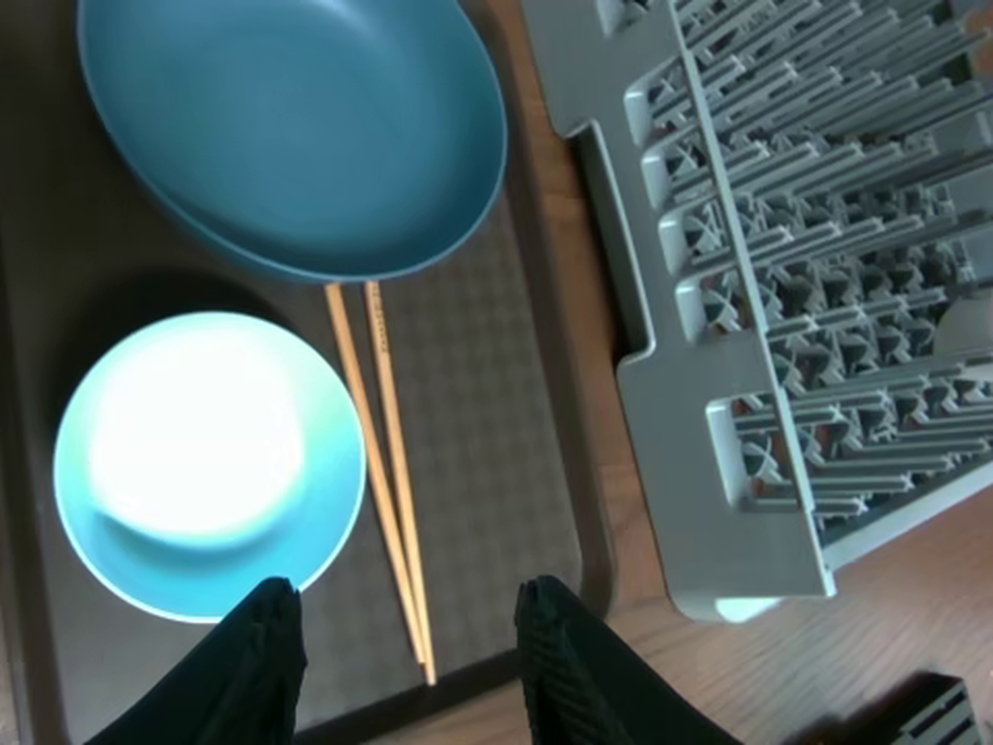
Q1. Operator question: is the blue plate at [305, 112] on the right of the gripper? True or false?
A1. false

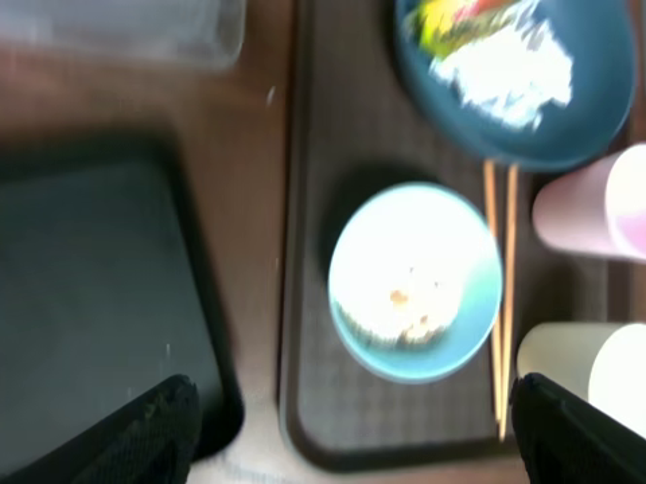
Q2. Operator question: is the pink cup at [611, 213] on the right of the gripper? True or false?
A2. true

